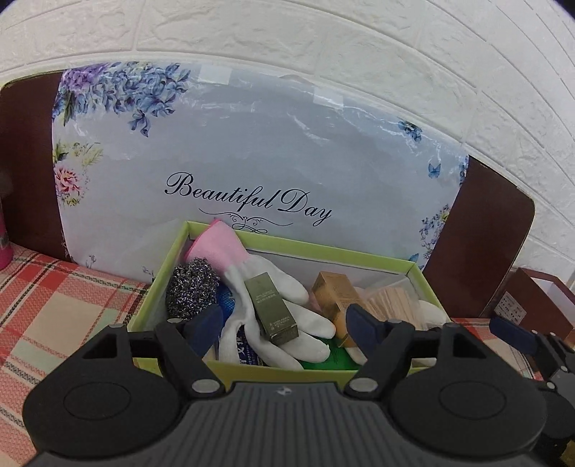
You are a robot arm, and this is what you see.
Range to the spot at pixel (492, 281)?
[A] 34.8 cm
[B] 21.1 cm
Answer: [A] 34.8 cm
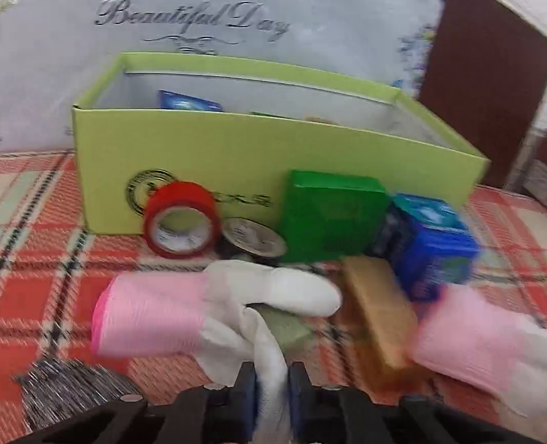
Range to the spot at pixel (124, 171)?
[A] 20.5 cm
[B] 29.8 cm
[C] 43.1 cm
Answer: [A] 20.5 cm
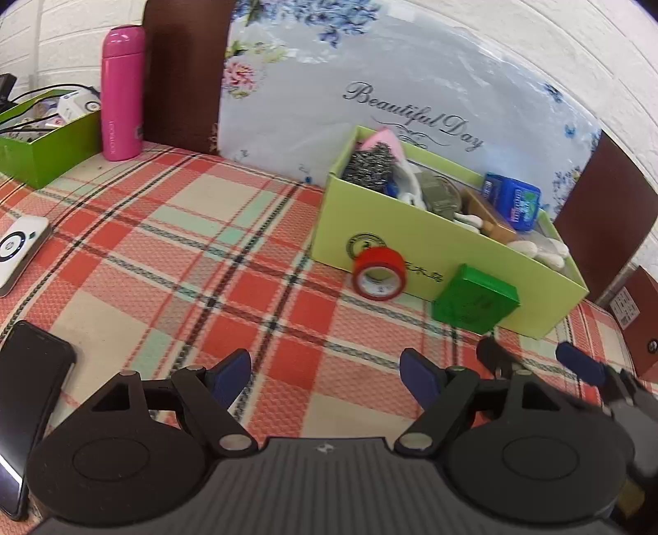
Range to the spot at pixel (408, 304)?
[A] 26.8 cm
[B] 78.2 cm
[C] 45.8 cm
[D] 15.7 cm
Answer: [A] 26.8 cm
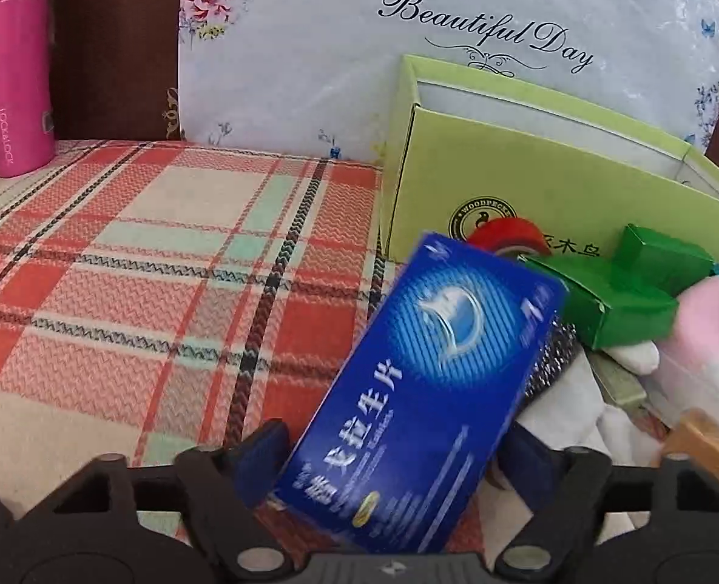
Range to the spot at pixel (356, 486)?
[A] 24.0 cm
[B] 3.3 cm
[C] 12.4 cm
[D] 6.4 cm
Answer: [C] 12.4 cm
